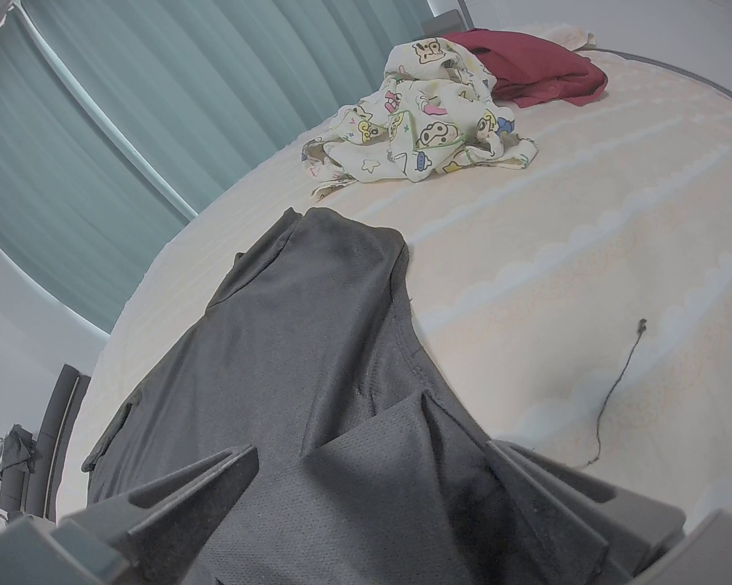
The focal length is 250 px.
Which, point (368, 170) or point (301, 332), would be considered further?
point (368, 170)

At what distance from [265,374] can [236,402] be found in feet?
0.113

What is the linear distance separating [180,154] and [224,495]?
1.697 meters

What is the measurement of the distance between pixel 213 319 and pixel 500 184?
0.314 m

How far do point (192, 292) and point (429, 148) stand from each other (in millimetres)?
419

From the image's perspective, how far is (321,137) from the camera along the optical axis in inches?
12.95

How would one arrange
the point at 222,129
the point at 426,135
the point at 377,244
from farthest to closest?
the point at 222,129 → the point at 426,135 → the point at 377,244

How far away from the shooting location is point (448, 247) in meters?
0.174

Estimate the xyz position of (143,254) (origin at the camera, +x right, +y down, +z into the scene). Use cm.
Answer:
(-154.3, -30.7, 138.5)

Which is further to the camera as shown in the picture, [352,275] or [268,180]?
[268,180]

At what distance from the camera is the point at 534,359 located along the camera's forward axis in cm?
10.3

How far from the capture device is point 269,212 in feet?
1.400

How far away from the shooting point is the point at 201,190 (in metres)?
1.295

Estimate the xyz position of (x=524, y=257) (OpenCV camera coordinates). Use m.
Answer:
(0.098, -0.024, 0.141)

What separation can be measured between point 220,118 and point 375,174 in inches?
54.73

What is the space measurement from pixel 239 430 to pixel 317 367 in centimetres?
7.7

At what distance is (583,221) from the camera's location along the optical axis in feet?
0.441

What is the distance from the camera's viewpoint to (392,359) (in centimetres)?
13.2

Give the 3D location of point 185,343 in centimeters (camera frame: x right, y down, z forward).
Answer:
(-21.9, 5.6, 25.8)

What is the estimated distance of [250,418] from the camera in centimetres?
14.9

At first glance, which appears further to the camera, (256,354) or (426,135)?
(426,135)

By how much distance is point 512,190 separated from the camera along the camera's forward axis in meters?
0.182

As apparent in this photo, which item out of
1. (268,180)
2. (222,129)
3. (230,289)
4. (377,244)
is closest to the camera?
(377,244)
